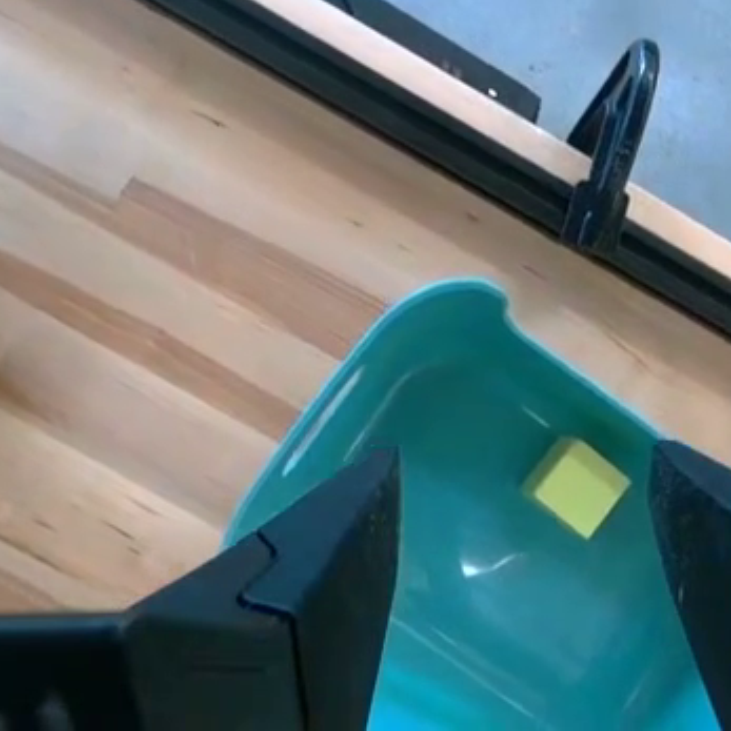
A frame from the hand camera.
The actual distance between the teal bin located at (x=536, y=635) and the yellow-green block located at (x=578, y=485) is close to 7.9 centimetres.
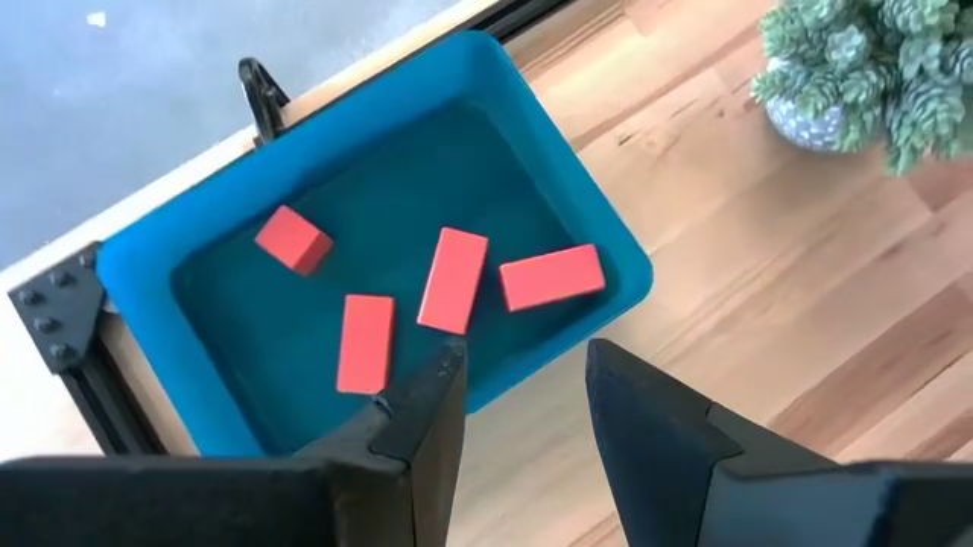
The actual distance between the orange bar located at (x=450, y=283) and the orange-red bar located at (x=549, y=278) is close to 6.0 centimetres.
